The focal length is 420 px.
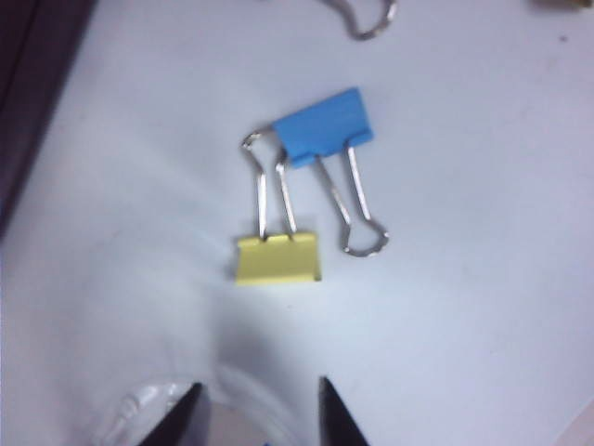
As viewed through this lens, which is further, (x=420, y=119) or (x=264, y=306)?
(x=264, y=306)

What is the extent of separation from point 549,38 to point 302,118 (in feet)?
0.22

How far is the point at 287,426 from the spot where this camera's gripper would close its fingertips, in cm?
6.0

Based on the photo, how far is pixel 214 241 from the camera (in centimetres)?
14.1

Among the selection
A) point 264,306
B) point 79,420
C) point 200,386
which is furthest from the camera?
point 79,420

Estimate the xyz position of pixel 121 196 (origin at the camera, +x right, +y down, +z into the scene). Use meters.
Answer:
(-0.064, -0.010, 0.146)

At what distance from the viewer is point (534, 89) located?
11.2cm

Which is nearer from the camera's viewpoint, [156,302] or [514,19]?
[514,19]

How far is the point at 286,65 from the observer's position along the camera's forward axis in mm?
126

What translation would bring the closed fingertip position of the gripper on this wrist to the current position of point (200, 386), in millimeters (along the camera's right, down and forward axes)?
(-14, -3, -3)

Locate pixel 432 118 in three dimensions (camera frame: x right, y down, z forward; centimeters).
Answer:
(3.6, -3.0, 11.9)

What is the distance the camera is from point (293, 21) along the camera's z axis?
0.407 ft

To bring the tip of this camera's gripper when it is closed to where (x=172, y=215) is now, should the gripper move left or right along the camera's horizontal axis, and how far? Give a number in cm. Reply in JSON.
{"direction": "left", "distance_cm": 3.6}

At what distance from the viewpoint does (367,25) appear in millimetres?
119

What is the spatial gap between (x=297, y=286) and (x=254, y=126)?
53mm

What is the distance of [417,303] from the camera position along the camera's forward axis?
0.422 ft

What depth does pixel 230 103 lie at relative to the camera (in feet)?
0.43

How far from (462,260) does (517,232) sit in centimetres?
1.7

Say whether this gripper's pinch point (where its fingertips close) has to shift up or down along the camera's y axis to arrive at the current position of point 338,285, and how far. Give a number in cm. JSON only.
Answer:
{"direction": "up", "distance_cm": 1.8}

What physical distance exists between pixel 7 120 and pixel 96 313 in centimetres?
7.2

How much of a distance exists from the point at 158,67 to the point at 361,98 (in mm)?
67

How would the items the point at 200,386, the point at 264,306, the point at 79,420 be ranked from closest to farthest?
the point at 200,386 < the point at 264,306 < the point at 79,420

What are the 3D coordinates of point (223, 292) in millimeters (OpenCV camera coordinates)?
(-28, 23, 143)

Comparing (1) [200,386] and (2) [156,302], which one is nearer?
(1) [200,386]

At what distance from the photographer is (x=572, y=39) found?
0.11 meters

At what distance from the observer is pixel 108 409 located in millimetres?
162

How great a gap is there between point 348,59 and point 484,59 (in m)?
0.04
